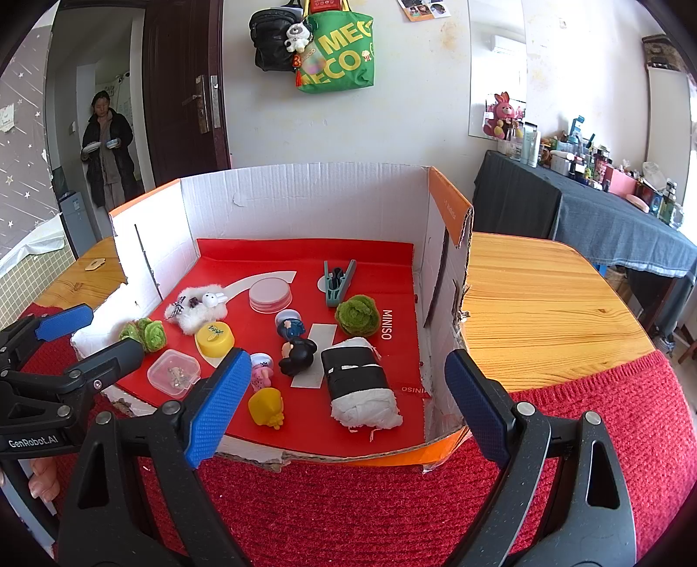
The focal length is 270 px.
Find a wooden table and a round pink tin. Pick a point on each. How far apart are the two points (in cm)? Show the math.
Wooden table: at (544, 305), depth: about 22.9 cm
Round pink tin: at (270, 294), depth: about 23.3 cm
Gap in the image plane: about 27.8 cm
Depth gap = 23.3 - 22.9 = 0.4 cm
Distance = sqrt(gap in the image plane^2 + depth gap^2) = sqrt(27.8^2 + 0.4^2) = 27.8 cm
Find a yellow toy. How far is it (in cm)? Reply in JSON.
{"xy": [267, 407], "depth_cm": 12.9}
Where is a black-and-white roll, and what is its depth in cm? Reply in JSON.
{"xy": [361, 379], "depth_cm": 13.8}
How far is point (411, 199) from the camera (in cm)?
23.9
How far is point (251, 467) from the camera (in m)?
0.118
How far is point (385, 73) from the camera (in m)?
0.933
